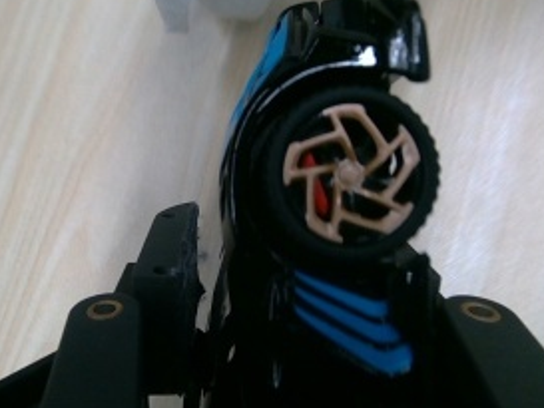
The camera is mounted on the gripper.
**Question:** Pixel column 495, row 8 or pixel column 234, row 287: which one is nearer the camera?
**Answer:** pixel column 234, row 287

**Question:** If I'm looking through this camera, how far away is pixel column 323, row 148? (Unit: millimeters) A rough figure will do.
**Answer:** 75 millimetres

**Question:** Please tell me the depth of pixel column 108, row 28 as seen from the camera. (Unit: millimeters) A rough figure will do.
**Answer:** 149 millimetres

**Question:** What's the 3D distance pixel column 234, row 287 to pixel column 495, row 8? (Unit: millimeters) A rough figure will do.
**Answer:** 118 millimetres

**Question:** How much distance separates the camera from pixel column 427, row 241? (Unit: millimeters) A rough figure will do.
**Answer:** 128 millimetres

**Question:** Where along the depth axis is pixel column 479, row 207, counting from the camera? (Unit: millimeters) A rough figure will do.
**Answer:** 128 millimetres

